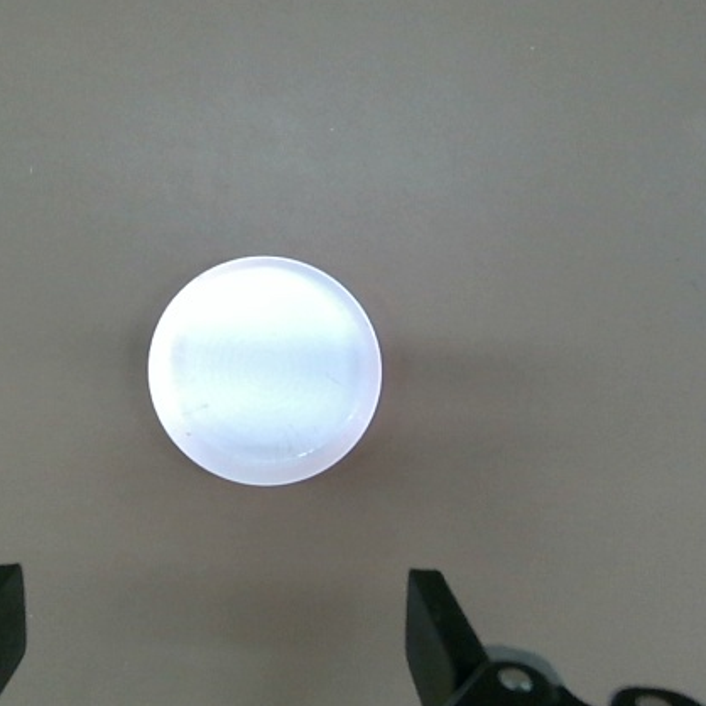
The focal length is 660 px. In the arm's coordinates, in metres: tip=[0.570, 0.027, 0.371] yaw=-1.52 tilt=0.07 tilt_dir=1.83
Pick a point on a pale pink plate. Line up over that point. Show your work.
Pale pink plate: pixel (264, 369)
Where the gripper would land: (275, 361)
Error right in the picture ≈ -0.009 m
Error up in the picture ≈ -0.006 m
Picture right, in the arm's axes = (cos(yaw), sin(yaw)) = (cos(-1.52), sin(-1.52)) = (0.051, -0.999)
Picture up, in the arm's axes = (-sin(yaw), cos(yaw)) = (0.999, 0.051)
Move = error right × picture right + error up × picture up = -0.009 × (0.051, -0.999) + (-0.006) × (0.999, 0.051) = (-0.006, 0.009) m
Target = tip + move = (0.570, 0.027) + (-0.006, 0.009) = (0.564, 0.036) m
Distance to move = √((-0.006)² + 0.009²) = 0.011 m
Already lined up (within 0.02 m)? 0.011 < 0.02, so yes
